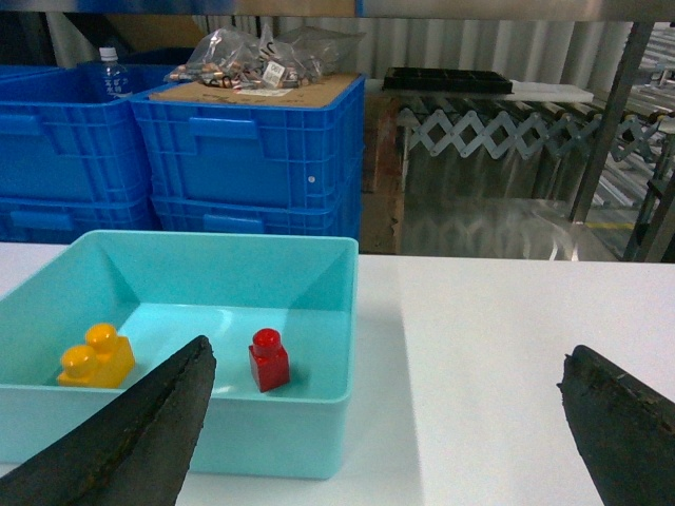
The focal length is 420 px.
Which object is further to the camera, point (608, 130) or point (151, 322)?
point (608, 130)

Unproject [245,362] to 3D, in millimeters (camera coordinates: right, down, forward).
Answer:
(-102, 103, 444)

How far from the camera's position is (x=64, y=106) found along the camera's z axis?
608 millimetres

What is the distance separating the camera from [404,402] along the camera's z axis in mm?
409

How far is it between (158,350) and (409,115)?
1.200 m

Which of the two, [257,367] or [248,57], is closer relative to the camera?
[257,367]

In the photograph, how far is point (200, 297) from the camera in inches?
20.57

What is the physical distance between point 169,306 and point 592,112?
1.515m

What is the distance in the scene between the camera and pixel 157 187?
707mm

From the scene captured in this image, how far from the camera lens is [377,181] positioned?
1085 millimetres

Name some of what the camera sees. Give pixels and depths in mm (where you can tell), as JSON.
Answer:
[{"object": "steel shelf", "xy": [611, 117], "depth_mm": 1161}, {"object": "red block", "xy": [269, 362], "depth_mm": 392}, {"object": "blue box", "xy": [212, 432]}]

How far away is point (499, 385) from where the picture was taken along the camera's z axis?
1.412 ft

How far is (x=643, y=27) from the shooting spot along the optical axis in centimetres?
106.0

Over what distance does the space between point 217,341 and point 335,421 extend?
0.737 ft

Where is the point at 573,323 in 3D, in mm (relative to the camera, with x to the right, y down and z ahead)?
(286, 74, 526)

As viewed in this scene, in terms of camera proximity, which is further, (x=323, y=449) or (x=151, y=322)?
(x=151, y=322)

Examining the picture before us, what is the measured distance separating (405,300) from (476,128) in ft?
3.566

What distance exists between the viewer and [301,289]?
0.508 meters
